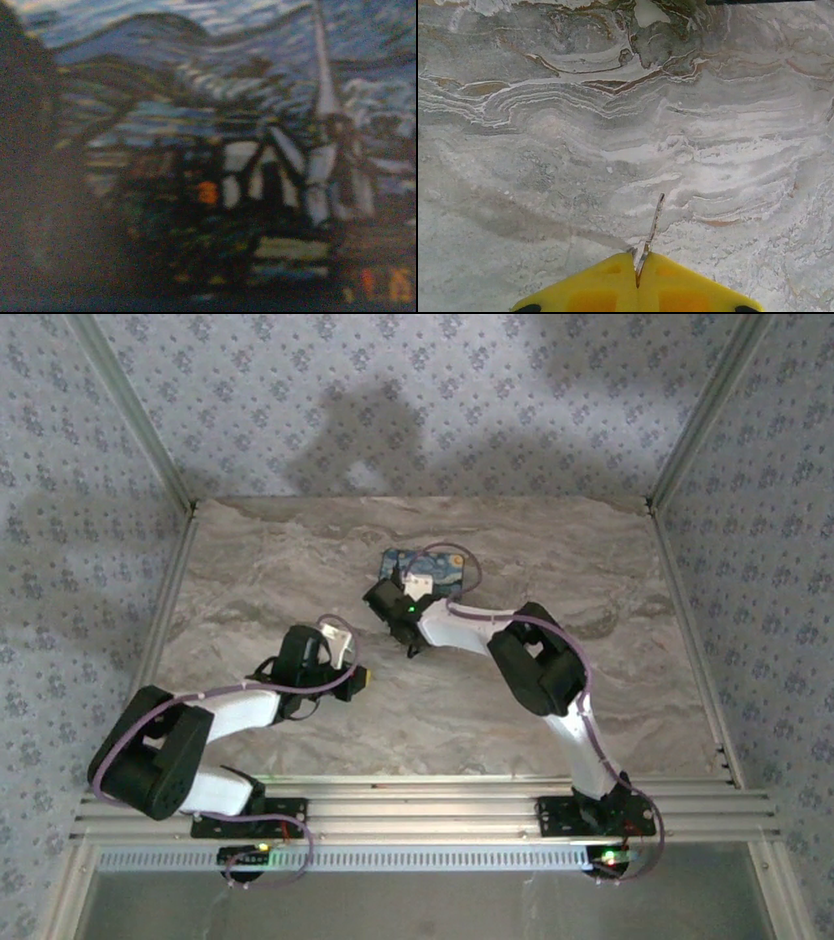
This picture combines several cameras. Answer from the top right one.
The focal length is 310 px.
how far ahead of the gripper tips is the thin key located at (656,217) along its axis
(Unit: centimetres)
Answer: About 4.0 cm
